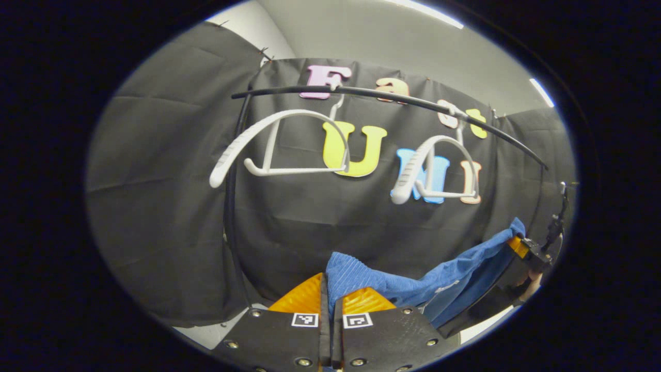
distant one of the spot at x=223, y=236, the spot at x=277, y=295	the spot at x=277, y=295
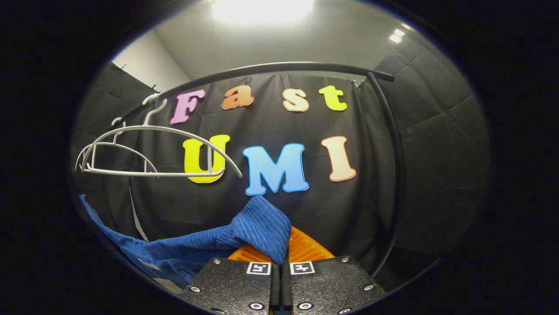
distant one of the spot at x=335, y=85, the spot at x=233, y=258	the spot at x=335, y=85
